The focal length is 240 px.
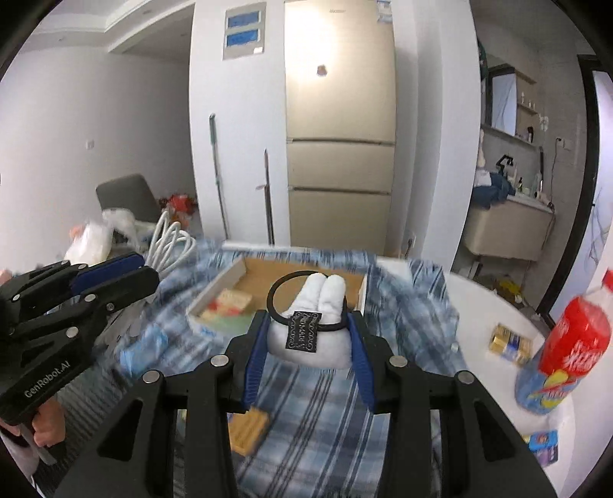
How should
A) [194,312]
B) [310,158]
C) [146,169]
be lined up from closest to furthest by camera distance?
[194,312], [310,158], [146,169]

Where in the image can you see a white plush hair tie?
[318, 318]

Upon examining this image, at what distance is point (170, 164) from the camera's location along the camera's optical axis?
9.143 feet

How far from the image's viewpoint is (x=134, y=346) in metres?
0.251

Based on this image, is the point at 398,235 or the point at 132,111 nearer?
the point at 398,235

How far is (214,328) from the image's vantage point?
291mm

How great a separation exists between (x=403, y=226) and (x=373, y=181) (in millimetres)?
767

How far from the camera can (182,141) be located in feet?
9.456

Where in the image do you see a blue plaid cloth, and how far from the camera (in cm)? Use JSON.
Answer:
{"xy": [318, 402], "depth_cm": 23.9}

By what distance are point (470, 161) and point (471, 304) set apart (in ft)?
3.315

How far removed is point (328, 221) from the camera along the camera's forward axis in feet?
3.995

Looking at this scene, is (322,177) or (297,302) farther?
(322,177)

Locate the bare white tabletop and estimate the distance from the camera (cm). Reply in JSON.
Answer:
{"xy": [479, 310], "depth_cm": 35.8}

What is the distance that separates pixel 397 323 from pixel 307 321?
0.274 meters

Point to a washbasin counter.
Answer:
(510, 226)

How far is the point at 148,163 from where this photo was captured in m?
2.395

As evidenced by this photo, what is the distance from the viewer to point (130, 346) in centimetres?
27.4

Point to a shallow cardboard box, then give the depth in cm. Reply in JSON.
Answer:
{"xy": [245, 268], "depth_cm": 46.4}

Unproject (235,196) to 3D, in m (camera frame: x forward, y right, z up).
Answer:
(1.783, -0.556, 0.473)

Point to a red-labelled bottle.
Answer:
[567, 345]

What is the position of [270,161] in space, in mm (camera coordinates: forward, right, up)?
(1598, -255, 684)

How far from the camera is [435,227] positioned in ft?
3.933

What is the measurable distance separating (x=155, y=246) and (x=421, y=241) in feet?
4.675
